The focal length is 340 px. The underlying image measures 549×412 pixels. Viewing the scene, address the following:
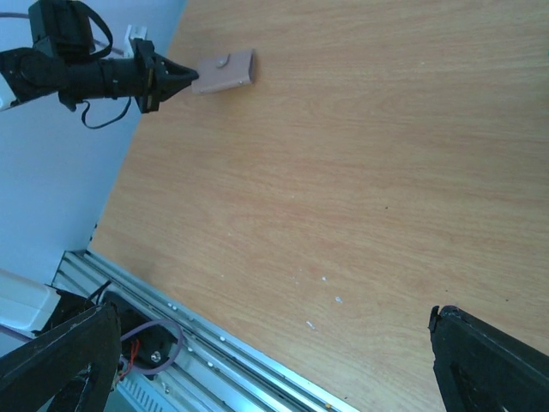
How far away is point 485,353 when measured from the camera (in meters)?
0.070

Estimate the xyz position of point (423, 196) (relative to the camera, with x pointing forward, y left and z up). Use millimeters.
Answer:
(363, -163, 8)

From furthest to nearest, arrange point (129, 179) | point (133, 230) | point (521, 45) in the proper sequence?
point (129, 179)
point (133, 230)
point (521, 45)

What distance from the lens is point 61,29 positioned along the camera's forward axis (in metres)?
0.445

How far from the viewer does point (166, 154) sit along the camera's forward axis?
0.648 metres

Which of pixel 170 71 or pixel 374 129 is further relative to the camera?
pixel 170 71

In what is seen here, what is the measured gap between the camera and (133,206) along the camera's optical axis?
0.662 metres

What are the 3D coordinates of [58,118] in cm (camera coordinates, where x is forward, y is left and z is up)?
(68.0, 43.4, 17.2)

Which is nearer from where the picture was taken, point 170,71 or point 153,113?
point 170,71

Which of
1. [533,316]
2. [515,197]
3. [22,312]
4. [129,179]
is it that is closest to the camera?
[533,316]

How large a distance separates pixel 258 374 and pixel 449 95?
39.9 cm

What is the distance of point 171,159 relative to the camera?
2.088 ft

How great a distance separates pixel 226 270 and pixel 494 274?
0.326m

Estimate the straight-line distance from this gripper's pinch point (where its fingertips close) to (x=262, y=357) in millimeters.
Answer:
358

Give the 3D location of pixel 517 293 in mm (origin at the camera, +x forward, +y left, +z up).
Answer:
(295, -218, -79)

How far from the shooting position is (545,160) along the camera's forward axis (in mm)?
311

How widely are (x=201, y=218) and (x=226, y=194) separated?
59 millimetres

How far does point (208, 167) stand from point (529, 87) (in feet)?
1.440

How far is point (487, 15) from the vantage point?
0.379 meters

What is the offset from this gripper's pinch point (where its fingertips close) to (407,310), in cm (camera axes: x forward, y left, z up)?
(24.6, -13.7, -7.5)

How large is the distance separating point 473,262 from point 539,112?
160 millimetres

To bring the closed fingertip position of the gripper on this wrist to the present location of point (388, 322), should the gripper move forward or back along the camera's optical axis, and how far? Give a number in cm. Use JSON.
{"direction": "forward", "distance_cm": 25.3}

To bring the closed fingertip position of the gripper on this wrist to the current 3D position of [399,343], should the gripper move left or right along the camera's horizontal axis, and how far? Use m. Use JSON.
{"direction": "right", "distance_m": 0.127}

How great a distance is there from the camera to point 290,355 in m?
0.397

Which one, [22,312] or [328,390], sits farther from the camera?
[22,312]

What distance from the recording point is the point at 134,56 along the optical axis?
52.0 centimetres

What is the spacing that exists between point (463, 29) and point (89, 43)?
0.487 m
